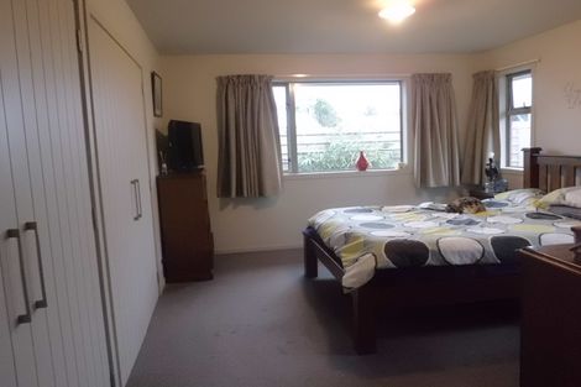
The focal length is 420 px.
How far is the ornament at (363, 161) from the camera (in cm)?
540.3
